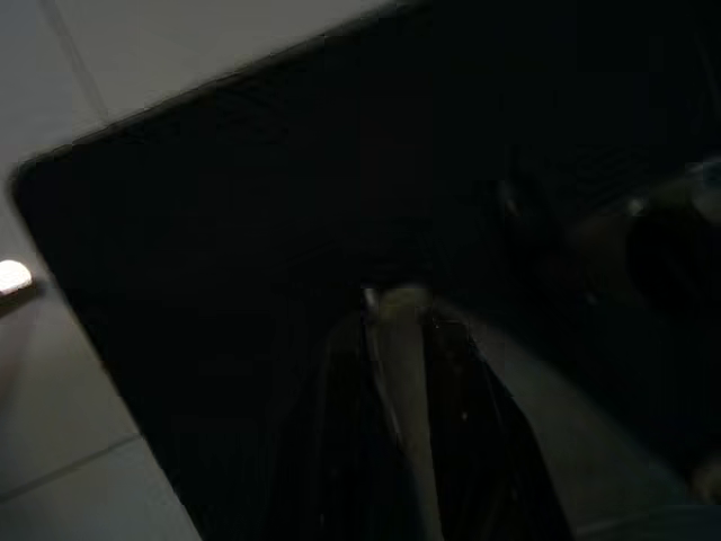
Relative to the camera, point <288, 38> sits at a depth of 60cm.
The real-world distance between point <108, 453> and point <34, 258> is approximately 28cm.
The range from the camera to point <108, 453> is 63cm.
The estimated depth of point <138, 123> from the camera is 60cm.
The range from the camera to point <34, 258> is 60cm.
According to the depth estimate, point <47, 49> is 60cm from the camera.
